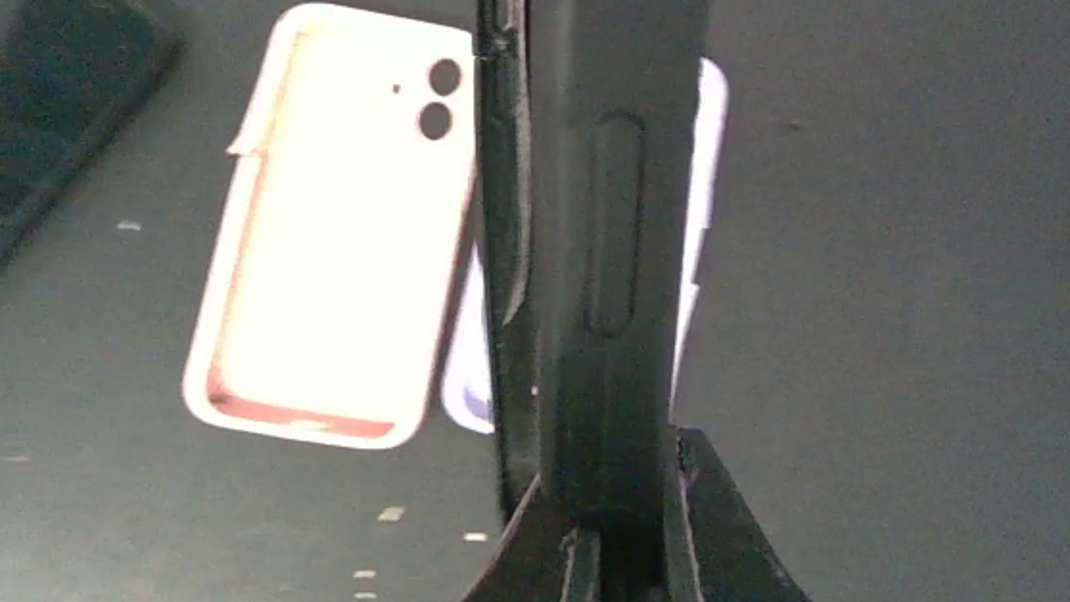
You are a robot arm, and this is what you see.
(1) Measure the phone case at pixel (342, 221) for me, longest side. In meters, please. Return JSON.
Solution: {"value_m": 0.153}
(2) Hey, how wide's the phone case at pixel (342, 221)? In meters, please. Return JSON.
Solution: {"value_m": 0.083}
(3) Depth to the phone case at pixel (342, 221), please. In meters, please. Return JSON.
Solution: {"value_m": 0.268}
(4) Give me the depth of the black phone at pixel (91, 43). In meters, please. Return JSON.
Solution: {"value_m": 0.265}
